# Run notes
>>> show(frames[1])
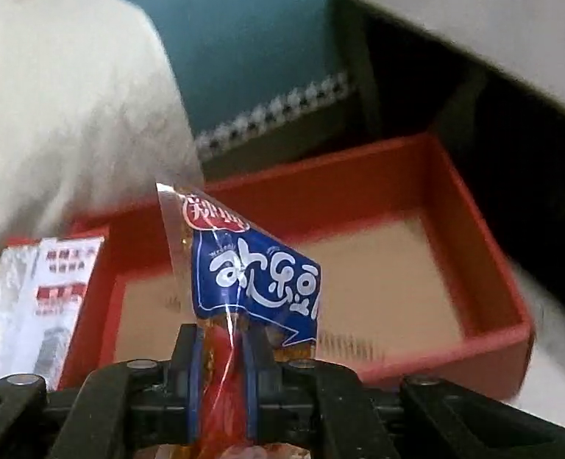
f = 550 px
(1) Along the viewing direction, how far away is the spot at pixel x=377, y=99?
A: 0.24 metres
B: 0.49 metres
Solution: B
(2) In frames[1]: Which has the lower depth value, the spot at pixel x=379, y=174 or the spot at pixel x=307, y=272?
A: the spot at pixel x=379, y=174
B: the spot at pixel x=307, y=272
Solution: B
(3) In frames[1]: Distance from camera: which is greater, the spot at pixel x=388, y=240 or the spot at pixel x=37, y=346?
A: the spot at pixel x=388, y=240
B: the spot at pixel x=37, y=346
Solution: A
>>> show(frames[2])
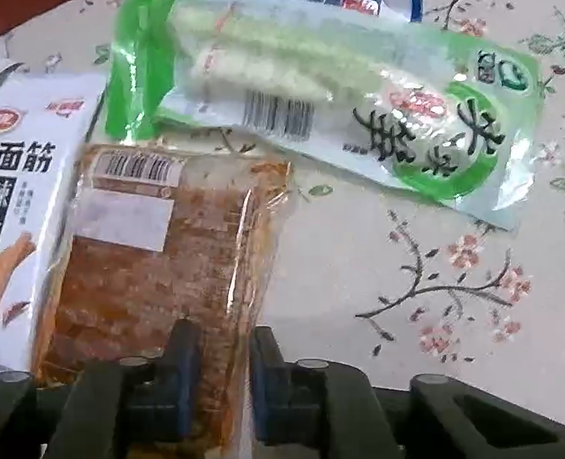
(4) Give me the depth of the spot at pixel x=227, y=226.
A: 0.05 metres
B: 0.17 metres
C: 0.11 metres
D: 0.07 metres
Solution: B
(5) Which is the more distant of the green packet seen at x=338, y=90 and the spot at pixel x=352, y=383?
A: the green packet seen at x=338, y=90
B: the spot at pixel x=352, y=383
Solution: A
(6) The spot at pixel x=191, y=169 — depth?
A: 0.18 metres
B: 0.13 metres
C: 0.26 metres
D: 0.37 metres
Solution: A
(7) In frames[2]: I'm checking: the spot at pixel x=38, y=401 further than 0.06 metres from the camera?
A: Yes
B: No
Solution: A
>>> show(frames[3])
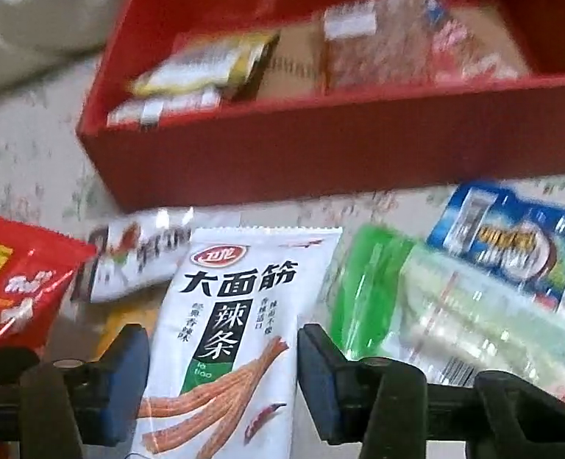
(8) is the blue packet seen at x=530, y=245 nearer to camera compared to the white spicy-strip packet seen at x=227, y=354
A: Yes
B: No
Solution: B
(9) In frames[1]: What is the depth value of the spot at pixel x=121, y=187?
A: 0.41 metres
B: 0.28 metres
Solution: A
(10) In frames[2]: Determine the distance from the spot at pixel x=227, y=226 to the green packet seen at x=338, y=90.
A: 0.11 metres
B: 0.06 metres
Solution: B
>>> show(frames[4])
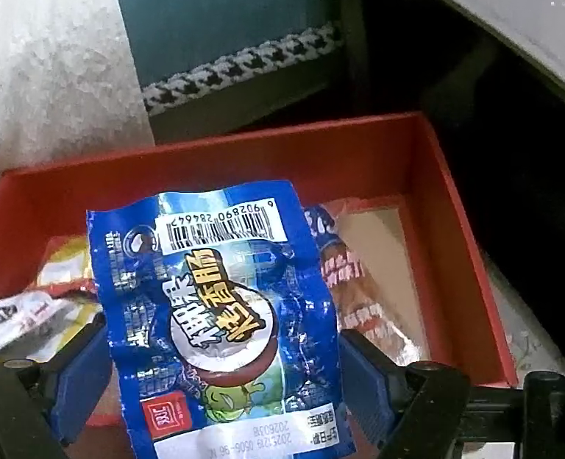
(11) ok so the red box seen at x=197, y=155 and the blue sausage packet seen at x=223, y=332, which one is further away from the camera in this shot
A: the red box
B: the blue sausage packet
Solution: A
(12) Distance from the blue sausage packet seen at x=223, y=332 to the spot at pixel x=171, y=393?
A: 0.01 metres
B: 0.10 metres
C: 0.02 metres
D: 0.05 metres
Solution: C
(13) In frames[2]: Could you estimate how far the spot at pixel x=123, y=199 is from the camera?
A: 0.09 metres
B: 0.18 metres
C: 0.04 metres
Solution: B
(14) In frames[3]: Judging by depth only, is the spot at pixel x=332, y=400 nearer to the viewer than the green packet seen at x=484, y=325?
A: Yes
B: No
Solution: A
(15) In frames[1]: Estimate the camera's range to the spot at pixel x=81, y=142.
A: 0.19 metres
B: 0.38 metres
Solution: B
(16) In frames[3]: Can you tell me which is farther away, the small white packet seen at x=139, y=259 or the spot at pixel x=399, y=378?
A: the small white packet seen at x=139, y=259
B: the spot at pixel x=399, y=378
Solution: A
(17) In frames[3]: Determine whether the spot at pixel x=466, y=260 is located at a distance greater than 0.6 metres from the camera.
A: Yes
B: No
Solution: B
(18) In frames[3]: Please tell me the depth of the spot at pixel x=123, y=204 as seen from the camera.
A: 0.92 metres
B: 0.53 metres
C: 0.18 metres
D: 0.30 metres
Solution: D
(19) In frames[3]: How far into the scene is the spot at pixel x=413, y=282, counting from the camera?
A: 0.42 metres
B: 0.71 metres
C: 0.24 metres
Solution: C
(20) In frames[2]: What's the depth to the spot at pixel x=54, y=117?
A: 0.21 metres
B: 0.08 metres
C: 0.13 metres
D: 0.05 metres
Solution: A
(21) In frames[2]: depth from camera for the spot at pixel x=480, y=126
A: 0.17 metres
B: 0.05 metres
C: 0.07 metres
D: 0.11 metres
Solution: A
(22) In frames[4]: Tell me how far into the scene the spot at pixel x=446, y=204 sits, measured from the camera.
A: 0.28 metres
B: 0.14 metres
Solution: A
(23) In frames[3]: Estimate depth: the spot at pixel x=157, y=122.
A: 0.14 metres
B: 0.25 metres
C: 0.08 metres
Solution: B
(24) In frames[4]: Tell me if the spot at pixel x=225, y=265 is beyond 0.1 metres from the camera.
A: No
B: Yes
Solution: B
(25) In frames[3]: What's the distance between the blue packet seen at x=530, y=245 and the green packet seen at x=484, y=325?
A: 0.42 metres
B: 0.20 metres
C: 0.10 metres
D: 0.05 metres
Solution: D
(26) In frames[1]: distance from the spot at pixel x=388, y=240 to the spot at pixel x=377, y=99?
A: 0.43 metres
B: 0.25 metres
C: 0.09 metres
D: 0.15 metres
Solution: D
